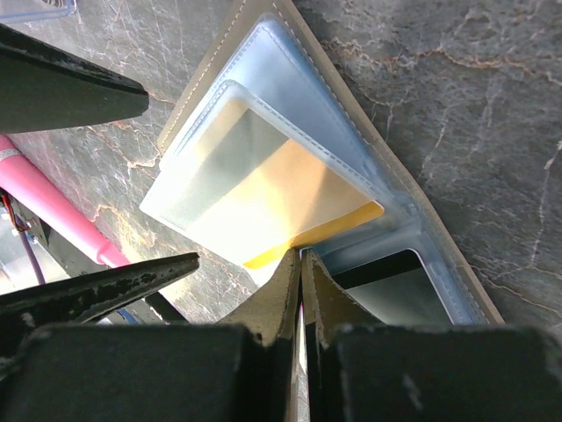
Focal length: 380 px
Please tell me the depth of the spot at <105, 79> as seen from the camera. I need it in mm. The range from the camera to the spot at <105, 79> is 108mm.
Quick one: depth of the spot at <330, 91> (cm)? Seen from the camera, the spot at <330, 91> lies at a depth of 11.1cm.
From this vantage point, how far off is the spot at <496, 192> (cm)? Relative to the camera, the spot at <496, 192> sits at a depth of 9.4cm.
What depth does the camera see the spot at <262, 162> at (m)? The depth of the spot at <262, 162> is 0.114m.
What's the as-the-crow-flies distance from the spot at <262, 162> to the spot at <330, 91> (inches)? The vector from the spot at <262, 162> to the spot at <330, 91> has a length of 1.1in.
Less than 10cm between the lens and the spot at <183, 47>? No
